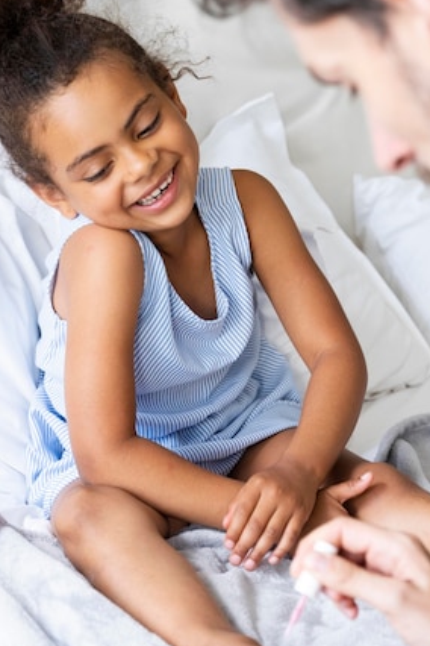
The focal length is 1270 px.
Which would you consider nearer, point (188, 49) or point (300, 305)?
point (300, 305)

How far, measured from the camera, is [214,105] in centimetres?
225

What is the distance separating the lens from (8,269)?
1.83 m

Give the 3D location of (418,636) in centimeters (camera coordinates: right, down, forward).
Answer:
(17, 25, 102)

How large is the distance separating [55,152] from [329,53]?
0.72 m

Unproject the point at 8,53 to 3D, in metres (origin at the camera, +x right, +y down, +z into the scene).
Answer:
(-0.26, -0.34, 1.62)

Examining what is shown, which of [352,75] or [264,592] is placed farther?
[264,592]

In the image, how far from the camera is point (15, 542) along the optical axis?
143 cm

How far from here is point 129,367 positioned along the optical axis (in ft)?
5.10

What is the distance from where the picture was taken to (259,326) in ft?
6.05

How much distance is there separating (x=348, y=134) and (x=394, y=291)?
36 cm

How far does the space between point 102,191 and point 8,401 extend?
0.35 metres

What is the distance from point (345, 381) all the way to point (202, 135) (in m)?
0.74

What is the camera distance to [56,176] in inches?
63.0

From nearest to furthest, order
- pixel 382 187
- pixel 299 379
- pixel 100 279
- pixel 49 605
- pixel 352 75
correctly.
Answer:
1. pixel 352 75
2. pixel 49 605
3. pixel 100 279
4. pixel 299 379
5. pixel 382 187

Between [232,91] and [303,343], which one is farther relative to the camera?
[232,91]

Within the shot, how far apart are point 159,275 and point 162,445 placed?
0.74ft

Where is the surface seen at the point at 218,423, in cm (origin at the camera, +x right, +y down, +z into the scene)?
(1, 14, 171)

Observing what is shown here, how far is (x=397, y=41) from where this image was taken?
0.85 metres

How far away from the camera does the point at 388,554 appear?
1.05m

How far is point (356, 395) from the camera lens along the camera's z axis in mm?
1658

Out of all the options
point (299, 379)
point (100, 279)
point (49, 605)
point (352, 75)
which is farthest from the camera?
point (299, 379)

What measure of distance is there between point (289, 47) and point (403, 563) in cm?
152
